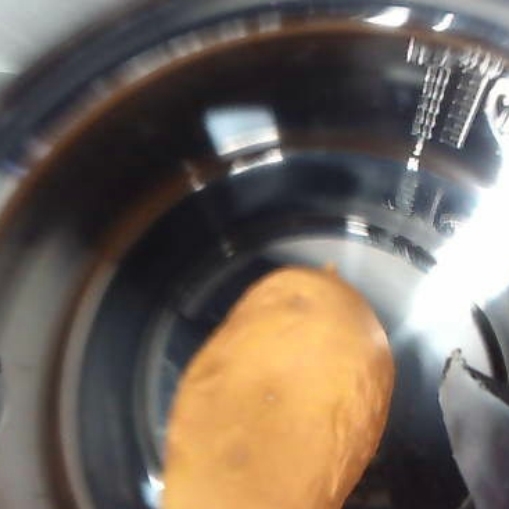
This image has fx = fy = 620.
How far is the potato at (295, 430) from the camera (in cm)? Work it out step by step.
Physical size ≈ 5.7 cm
Edge pixels: (186, 369), (364, 468)
Apparent size = √((364 − 186)² + (468 − 369)²) = 204 px
Depth = focal length × physical size ÷ apparent size = 620 × 5.7 ÷ 204 = 17.3 cm
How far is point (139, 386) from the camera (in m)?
0.241
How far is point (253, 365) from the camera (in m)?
0.175
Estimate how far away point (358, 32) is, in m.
0.179
